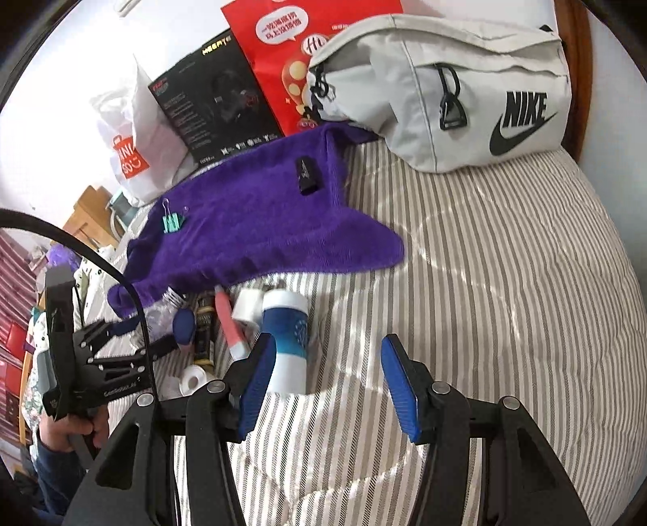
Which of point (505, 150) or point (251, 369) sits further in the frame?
point (505, 150)

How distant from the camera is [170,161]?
40.1 centimetres

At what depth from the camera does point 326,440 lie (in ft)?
0.469

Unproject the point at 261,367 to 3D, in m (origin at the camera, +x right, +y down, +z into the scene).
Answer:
(-0.027, 0.037, 0.093)

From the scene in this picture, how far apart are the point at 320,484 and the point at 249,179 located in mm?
376

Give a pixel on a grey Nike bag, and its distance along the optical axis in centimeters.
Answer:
(445, 89), 15.8 centimeters

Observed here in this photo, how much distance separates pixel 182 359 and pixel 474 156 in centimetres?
36.8

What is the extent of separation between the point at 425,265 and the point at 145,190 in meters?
0.568

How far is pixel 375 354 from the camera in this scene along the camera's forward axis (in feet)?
0.551

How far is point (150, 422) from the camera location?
0.052m

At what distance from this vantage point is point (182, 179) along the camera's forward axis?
452 millimetres

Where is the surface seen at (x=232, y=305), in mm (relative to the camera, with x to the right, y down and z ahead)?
(-94, 29, 229)

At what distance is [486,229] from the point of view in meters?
0.192

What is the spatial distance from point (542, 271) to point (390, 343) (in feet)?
0.541

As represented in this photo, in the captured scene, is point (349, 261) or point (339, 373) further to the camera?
point (349, 261)

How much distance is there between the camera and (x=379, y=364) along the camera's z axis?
163 millimetres

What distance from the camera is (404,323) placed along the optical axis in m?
0.174

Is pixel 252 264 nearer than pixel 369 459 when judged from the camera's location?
No

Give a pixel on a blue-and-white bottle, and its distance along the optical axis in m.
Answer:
(289,340), 0.159 m
